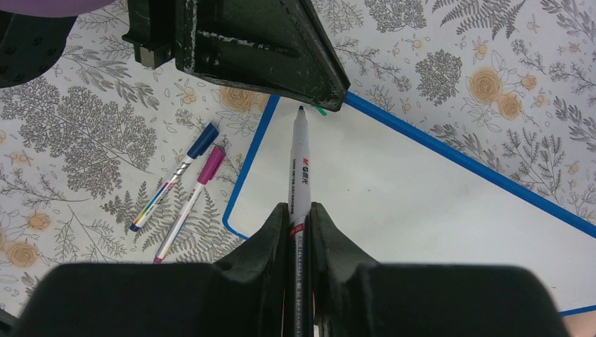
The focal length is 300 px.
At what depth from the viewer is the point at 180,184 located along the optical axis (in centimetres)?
32.9

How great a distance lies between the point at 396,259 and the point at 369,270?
10.37 inches

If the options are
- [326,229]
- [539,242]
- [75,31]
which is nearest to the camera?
[326,229]

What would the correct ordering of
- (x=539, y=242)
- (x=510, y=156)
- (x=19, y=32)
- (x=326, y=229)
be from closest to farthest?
(x=326, y=229)
(x=19, y=32)
(x=539, y=242)
(x=510, y=156)

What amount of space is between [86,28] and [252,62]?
0.260 metres

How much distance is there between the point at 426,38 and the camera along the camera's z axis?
345mm

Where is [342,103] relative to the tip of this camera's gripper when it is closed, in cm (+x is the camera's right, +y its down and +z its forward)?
(2.3, -5.5, 1.6)

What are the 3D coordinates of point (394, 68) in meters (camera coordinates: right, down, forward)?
(0.106, -0.118, 0.344)

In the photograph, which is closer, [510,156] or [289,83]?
[289,83]

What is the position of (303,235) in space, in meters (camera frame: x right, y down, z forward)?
(0.001, 0.025, 0.119)

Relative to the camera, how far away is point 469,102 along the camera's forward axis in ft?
1.173

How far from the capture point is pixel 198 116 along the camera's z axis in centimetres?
32.5

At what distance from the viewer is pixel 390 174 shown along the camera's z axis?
8.24 inches

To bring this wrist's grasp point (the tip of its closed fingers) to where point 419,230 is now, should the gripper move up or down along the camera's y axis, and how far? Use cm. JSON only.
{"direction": "down", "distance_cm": 2.9}

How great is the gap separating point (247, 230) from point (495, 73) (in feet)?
1.114

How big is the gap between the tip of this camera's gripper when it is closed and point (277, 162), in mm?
79

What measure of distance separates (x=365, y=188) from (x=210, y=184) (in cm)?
18.2

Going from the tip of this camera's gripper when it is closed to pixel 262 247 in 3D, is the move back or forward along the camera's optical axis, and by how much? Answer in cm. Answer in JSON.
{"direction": "back", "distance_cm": 5.9}

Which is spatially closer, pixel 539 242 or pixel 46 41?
pixel 46 41

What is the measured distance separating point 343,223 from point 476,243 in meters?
0.104

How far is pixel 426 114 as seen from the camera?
353mm

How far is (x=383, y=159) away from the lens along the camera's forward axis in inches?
7.89

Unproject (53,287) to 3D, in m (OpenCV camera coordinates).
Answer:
(-0.027, 0.013, 0.033)

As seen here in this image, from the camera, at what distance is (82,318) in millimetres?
31

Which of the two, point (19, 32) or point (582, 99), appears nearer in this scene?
point (19, 32)

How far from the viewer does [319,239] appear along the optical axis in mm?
97

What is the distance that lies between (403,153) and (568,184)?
0.337 metres
